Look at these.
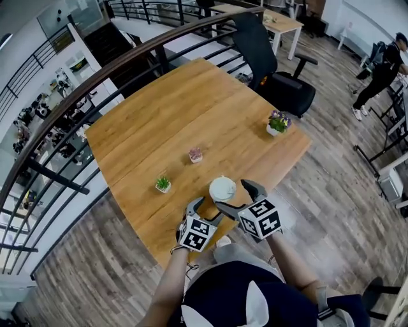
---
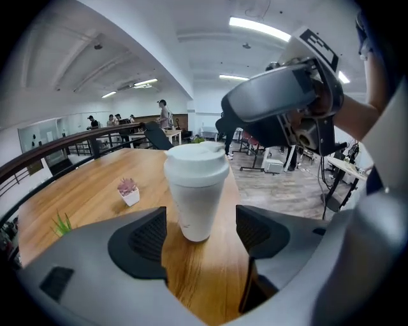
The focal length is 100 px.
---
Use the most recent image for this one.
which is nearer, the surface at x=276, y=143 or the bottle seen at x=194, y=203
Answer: The bottle seen at x=194, y=203
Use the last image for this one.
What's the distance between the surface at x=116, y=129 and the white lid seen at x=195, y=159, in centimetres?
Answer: 115.9 cm
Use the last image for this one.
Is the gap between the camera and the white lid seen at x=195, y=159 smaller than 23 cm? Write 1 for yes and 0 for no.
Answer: 1
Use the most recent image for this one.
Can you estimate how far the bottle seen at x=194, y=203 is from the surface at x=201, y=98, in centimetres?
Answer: 523.0 cm
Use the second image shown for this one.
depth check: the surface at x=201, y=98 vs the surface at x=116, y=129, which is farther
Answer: The surface at x=201, y=98
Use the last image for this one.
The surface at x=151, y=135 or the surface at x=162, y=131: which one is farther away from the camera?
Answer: The surface at x=162, y=131
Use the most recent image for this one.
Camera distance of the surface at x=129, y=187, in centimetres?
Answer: 22.6 cm
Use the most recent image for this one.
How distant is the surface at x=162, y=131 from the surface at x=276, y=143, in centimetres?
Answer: 158.2 cm
